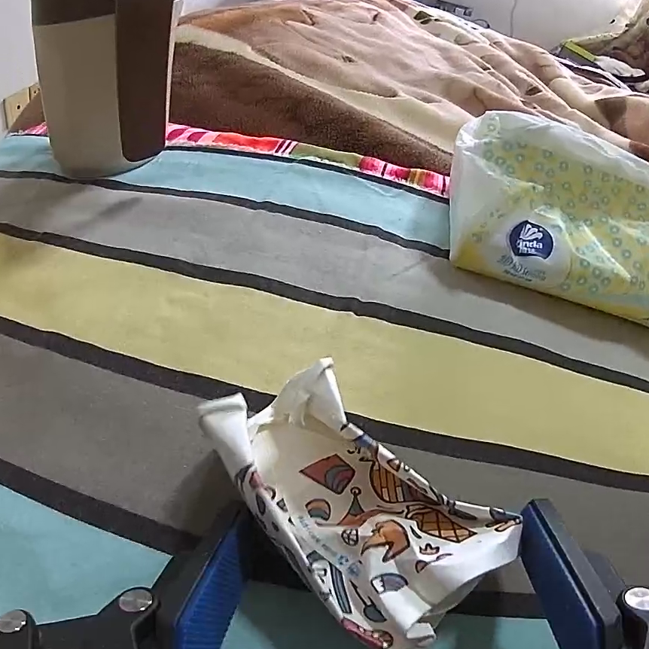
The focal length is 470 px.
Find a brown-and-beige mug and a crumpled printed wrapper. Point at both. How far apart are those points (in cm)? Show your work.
Brown-and-beige mug: pixel (107, 53), depth ~ 12.6 cm
Crumpled printed wrapper: pixel (367, 513), depth ~ 11.1 cm
Gap across the image ~ 20.1 cm
Depth gap = 12.6 - 11.1 = 1.5 cm
Distance = sqrt(gap across the image**2 + depth gap**2) = sqrt(20.1**2 + 1.5**2) = 20.2 cm
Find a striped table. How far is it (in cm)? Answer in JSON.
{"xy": [95, 309], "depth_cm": 14.6}
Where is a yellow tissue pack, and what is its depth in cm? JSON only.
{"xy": [577, 234], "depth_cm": 19.6}
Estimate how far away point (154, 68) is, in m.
0.14
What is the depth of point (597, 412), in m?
0.18
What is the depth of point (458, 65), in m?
0.65
